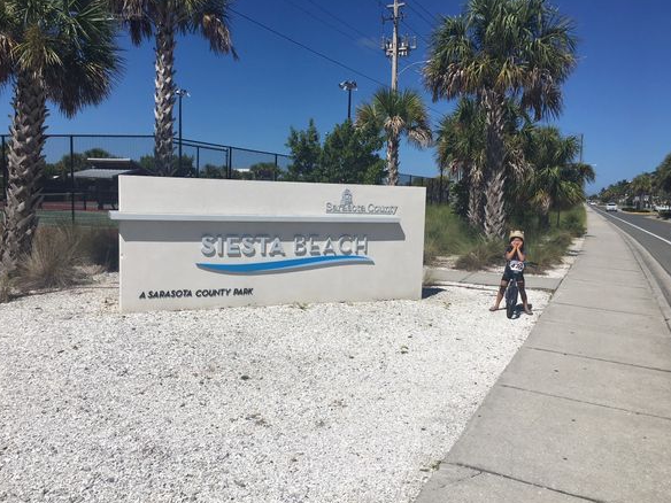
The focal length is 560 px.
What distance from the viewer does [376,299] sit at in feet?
29.8

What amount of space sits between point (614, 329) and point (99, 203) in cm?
1294

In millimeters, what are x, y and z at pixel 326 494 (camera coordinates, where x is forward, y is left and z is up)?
(3464, 53, -1496)

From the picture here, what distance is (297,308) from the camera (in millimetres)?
8138

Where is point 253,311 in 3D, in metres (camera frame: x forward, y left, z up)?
(7.73, 1.13, -0.83)

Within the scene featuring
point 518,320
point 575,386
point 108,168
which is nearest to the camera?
point 575,386

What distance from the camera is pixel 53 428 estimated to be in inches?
160

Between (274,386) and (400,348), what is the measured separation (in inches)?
76.7

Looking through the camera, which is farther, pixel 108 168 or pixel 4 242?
pixel 108 168

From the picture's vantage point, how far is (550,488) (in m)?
3.59

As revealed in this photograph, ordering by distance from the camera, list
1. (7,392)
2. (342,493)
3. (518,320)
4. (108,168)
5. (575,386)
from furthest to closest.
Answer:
(108,168)
(518,320)
(575,386)
(7,392)
(342,493)

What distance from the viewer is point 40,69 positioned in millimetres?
8489

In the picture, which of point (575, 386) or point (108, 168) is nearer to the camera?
point (575, 386)

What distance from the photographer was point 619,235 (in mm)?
32816

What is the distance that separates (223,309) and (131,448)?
3.92 meters

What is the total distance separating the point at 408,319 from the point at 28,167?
6668mm

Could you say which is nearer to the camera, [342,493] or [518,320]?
[342,493]

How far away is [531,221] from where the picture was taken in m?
24.0

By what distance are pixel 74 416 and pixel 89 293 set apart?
4.40 m

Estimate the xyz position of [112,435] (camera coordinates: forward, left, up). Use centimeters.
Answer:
(403, 160, -132)

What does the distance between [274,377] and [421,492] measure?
2227 millimetres

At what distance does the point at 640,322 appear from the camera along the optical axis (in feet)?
28.1

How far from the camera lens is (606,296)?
35.0 ft
